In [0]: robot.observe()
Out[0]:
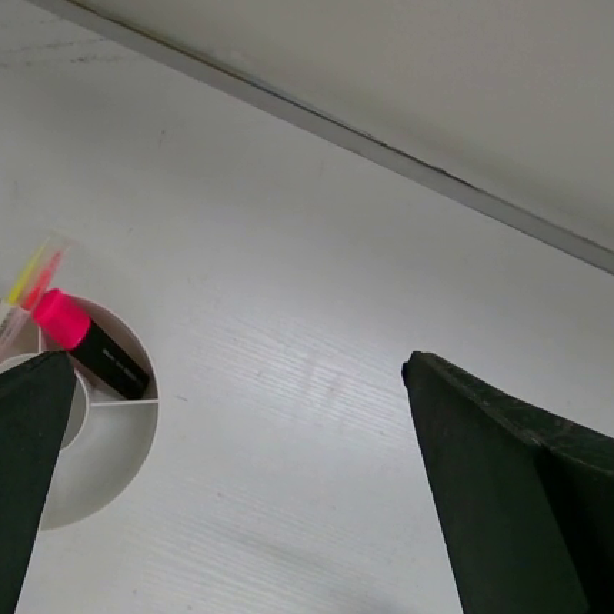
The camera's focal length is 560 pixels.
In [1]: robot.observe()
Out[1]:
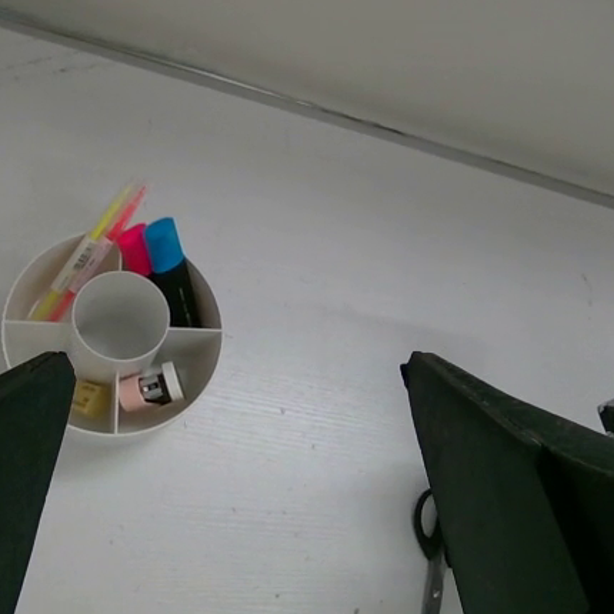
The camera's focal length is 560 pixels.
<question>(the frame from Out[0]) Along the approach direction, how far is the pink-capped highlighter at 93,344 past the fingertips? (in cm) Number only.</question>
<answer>12.7</answer>
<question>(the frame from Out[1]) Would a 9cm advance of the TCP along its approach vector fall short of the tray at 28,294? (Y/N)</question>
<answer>Y</answer>
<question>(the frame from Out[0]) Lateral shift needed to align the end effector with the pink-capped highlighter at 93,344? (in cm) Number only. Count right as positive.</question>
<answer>-10.3</answer>
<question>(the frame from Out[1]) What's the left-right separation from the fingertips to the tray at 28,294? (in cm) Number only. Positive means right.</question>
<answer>-15.6</answer>
